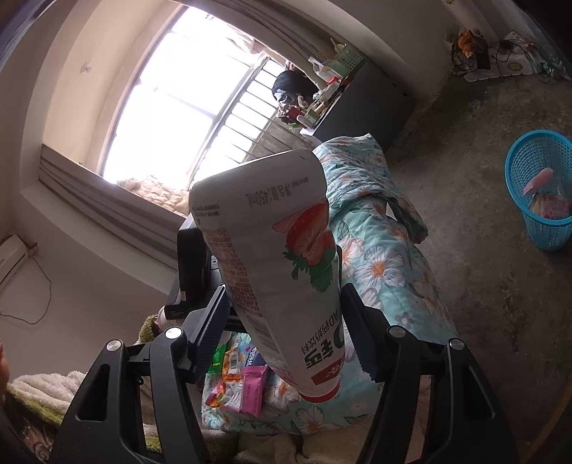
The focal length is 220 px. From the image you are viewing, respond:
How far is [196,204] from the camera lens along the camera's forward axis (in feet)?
0.259

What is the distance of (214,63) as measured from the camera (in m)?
1.828

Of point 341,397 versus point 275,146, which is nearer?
point 341,397

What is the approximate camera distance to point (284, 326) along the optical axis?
0.092 metres

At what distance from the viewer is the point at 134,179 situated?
6.207ft

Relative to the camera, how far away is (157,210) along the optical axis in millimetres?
1436

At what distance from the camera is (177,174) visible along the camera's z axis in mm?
2394

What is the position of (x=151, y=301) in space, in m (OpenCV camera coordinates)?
(-0.975, 0.487, 1.365)

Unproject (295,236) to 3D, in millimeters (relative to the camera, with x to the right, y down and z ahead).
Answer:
(5, 0, 85)

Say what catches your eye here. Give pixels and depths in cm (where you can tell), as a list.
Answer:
- window (172, 93)
- strawberry milk bottle (275, 257): 8.4 cm

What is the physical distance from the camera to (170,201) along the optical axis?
6.673 ft

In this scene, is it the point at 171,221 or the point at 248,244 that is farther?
the point at 171,221

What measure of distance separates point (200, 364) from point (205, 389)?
0.555 m

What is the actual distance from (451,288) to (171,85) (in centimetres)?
301.8

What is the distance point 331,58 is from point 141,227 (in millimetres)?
1774

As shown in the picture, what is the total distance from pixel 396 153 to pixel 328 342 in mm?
1205

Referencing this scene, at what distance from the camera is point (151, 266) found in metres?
1.477

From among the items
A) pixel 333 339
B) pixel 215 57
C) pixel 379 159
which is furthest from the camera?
pixel 215 57
